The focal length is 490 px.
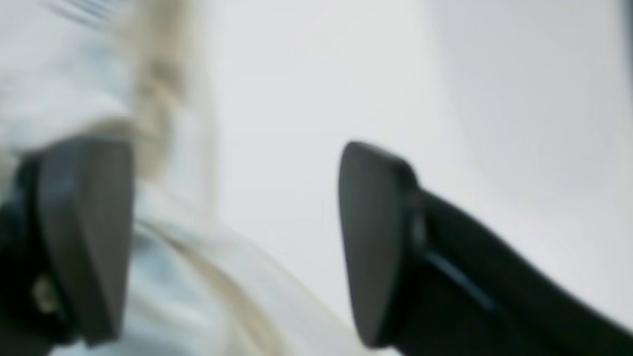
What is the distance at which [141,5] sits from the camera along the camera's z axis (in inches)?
9.23

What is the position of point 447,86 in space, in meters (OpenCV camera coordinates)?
(0.059, -0.042, 0.248)

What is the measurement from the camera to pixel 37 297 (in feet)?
0.259

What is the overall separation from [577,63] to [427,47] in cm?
7.0

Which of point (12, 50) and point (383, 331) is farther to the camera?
point (12, 50)

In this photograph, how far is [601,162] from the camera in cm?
25.1

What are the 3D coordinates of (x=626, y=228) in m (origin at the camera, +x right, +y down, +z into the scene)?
(0.138, 0.024, 0.247)

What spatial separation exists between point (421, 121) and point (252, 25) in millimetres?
92

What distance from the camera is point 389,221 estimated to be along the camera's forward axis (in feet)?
0.293

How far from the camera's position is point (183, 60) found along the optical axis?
0.233 meters

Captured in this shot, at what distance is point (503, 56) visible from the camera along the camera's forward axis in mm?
253

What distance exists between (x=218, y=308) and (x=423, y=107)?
13.4 cm

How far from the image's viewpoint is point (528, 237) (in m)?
0.241

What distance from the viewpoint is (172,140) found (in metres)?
0.226

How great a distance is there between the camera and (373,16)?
24.8cm

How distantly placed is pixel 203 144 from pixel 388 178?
0.499ft

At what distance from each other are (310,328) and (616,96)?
179mm

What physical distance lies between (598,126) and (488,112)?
0.166ft

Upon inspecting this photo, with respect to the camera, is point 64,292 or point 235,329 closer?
point 64,292

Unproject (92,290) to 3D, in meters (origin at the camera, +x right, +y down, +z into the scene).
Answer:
(-0.040, 0.020, 0.081)

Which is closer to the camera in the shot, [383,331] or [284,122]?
[383,331]
